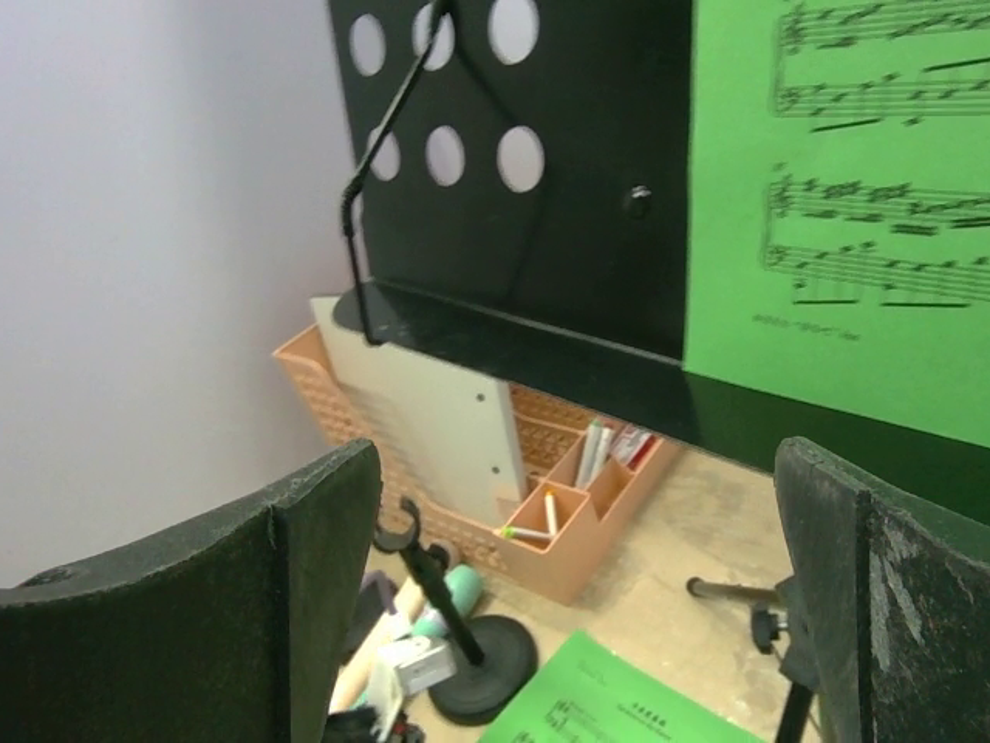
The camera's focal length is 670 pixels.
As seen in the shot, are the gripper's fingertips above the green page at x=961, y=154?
No.
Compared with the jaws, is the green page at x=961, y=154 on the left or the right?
Right, I think.
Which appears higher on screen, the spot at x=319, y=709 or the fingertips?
In the image, the fingertips appear higher than the spot at x=319, y=709.
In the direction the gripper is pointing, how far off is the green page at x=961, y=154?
That'd be 4.7 cm.
